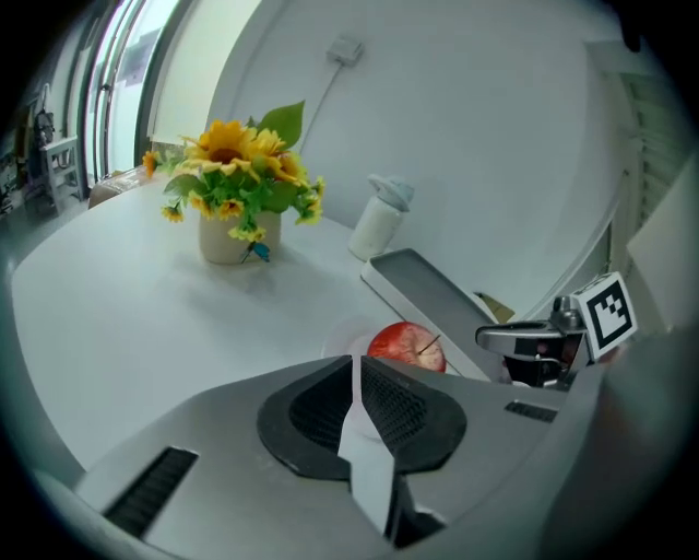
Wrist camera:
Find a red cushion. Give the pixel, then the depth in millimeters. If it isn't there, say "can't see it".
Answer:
can't see it
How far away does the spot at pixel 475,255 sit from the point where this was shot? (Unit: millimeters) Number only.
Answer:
661
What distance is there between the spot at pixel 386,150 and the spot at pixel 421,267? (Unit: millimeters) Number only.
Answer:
378
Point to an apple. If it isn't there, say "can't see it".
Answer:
406,345
